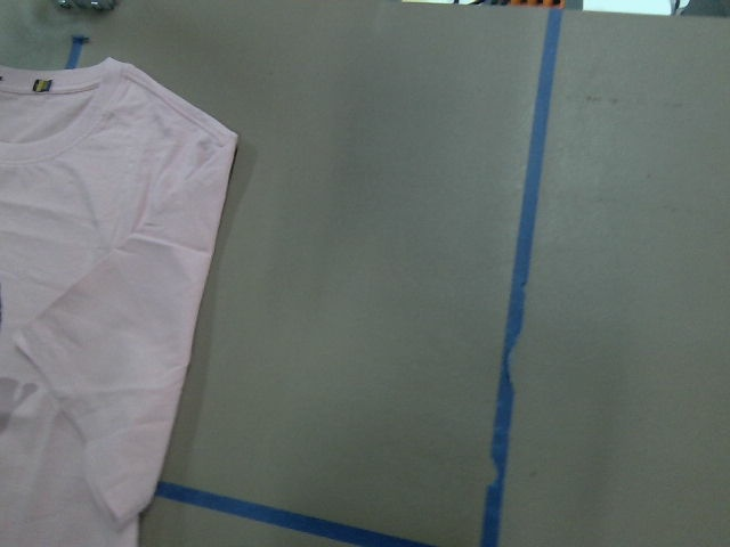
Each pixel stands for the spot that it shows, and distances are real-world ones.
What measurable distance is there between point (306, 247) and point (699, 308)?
0.862 ft

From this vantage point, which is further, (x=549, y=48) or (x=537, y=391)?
(x=549, y=48)

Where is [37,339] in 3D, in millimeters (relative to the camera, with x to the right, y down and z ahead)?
(-245, 50, 392)

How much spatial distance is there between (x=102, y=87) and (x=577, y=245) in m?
0.403

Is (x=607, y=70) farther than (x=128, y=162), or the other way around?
(x=128, y=162)

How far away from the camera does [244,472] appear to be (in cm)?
34.5

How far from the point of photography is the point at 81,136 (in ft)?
1.436

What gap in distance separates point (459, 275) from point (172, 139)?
0.253 m

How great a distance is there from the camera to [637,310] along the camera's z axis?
339 mm

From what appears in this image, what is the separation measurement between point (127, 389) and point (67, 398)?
4.6 centimetres

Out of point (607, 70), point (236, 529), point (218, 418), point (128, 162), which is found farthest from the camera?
point (128, 162)

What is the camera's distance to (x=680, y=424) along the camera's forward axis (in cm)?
31.7

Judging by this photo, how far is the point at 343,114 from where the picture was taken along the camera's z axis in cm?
40.9

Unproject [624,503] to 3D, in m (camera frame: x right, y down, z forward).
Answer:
(0.152, 0.136, 0.310)

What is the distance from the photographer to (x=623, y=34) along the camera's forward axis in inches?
15.51

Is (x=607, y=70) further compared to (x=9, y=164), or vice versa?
(x=9, y=164)

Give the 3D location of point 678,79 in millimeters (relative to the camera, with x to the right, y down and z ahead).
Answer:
(224, -139, 378)

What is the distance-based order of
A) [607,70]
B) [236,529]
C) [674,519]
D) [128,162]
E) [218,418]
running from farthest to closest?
1. [128,162]
2. [607,70]
3. [218,418]
4. [236,529]
5. [674,519]

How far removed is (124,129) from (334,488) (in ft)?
1.072

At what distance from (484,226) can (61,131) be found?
357mm

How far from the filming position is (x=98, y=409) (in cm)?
36.9

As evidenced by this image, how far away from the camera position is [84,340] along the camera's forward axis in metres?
0.386

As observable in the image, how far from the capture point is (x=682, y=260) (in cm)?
34.3
